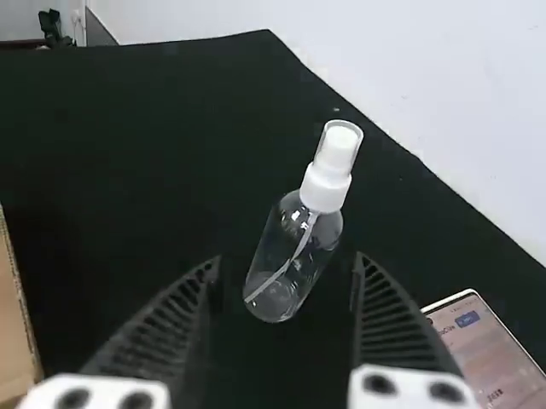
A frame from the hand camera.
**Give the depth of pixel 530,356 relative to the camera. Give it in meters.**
0.276

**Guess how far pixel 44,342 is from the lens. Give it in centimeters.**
21.4

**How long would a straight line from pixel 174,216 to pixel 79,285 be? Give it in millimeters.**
75

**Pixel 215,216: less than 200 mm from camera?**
no

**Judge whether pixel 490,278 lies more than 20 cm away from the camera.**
yes

